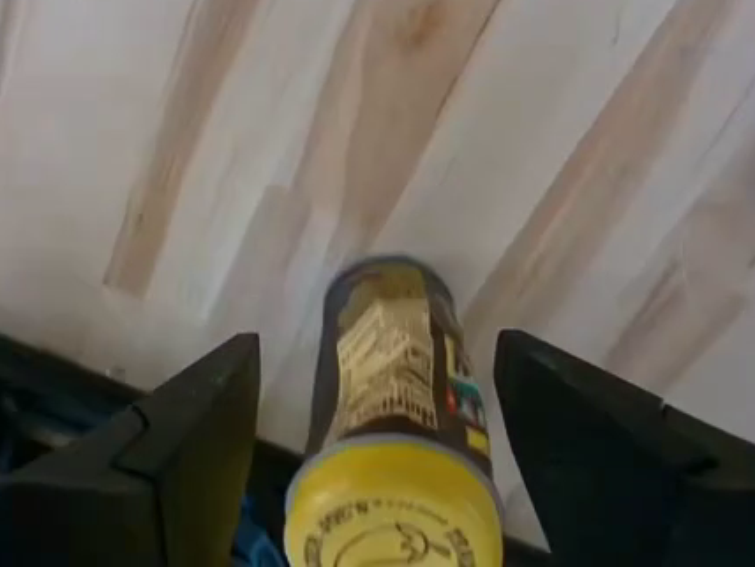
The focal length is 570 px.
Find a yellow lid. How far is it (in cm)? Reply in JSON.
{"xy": [390, 506], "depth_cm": 11.7}
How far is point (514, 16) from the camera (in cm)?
17.2
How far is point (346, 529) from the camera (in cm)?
11.8
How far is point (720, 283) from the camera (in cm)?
20.6
